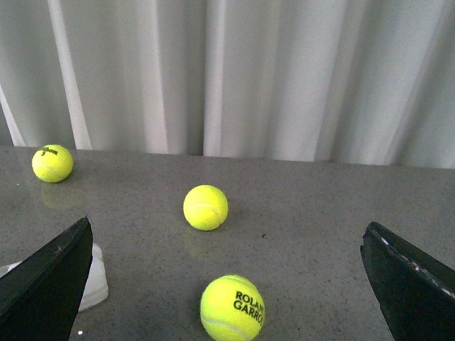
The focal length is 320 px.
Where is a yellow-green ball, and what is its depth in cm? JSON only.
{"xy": [232, 309], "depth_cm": 31.4}
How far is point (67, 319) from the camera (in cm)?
8.6
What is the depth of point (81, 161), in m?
0.669
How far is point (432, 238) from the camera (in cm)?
48.8
